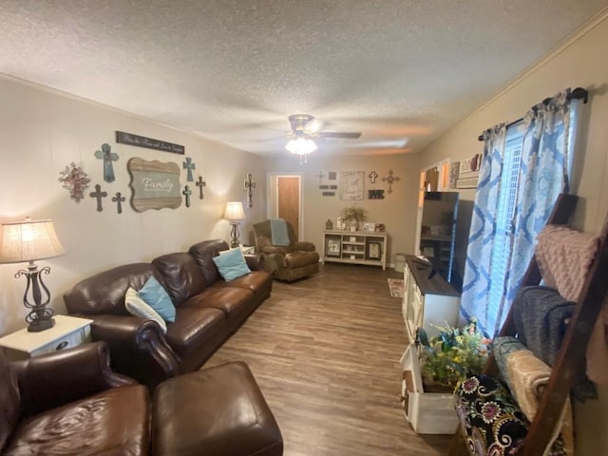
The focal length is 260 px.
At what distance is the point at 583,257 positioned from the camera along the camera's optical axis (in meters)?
0.96

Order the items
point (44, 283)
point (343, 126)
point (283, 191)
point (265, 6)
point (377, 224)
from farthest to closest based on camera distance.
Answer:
point (283, 191), point (377, 224), point (343, 126), point (44, 283), point (265, 6)

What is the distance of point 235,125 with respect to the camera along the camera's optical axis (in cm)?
319

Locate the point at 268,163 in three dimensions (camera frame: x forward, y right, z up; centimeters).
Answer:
(618, -83, 150)

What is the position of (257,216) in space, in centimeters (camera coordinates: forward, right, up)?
(593, -103, 27)

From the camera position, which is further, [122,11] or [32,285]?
[32,285]

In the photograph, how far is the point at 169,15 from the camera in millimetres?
1155

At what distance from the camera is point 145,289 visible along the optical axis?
2.46 metres

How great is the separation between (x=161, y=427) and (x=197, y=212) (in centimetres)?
295

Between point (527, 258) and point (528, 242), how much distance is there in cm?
9

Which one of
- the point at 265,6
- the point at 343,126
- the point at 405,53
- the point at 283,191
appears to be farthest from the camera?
the point at 283,191

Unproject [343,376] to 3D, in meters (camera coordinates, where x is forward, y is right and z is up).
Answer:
(2.32, 0.34, -1.30)

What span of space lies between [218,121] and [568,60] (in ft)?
9.35

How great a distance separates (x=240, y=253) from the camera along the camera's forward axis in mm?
3852

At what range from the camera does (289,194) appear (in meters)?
6.88

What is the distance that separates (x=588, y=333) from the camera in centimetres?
86

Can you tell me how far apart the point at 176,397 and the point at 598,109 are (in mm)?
2502

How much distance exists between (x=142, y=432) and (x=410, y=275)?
9.19 ft

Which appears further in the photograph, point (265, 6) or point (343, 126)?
point (343, 126)

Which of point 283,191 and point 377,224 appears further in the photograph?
point 283,191

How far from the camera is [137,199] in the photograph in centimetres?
287

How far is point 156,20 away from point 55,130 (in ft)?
5.33

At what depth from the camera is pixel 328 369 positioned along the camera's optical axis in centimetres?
242
